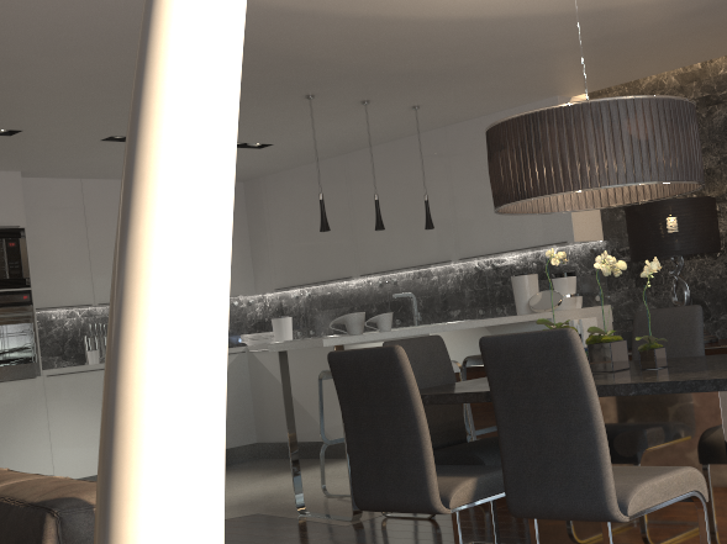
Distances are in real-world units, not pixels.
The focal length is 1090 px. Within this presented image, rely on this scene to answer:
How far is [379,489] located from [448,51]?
3089mm

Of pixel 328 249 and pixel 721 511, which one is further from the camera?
pixel 328 249

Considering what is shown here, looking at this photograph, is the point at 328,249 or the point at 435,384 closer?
the point at 435,384

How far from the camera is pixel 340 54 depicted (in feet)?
19.4

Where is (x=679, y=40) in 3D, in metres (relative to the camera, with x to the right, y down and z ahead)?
(1.84, -1.36, 6.20)

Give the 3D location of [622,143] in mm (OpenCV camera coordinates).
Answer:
(885, -441, 3649)

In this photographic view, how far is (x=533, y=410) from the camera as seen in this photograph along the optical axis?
3.13 metres

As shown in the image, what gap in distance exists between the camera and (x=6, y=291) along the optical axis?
8.39 m

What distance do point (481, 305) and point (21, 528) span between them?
5802 millimetres

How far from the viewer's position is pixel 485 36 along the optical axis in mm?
5764

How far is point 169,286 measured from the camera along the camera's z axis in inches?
16.6

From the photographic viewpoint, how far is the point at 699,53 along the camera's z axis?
6.59m

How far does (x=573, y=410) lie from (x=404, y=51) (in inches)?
131

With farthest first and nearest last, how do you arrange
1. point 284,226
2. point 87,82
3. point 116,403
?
point 284,226 > point 87,82 > point 116,403

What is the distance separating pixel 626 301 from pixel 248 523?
3.07 meters

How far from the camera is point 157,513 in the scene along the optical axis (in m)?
0.39

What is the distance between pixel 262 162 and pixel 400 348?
19.3 ft

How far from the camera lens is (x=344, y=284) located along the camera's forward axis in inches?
384

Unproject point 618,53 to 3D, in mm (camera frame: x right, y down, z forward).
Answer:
(1531, -1315, 6413)

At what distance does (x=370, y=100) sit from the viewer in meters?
7.14

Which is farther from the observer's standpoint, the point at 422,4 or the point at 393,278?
the point at 393,278

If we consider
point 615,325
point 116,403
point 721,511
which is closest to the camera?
point 116,403

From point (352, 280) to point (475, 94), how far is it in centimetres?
284
